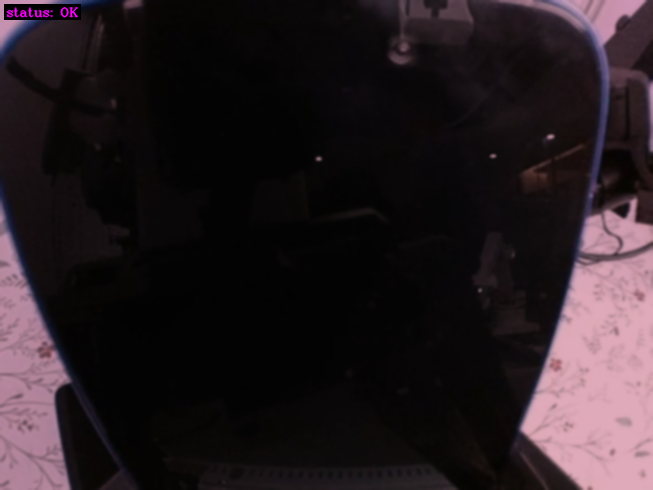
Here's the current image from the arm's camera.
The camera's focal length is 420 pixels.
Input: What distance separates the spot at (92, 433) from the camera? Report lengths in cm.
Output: About 22.9cm.
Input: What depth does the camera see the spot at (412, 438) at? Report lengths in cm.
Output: About 7.0cm.
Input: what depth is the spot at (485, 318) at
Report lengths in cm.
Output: About 6.0cm.
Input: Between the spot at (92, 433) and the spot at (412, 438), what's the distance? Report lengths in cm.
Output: About 24.7cm.
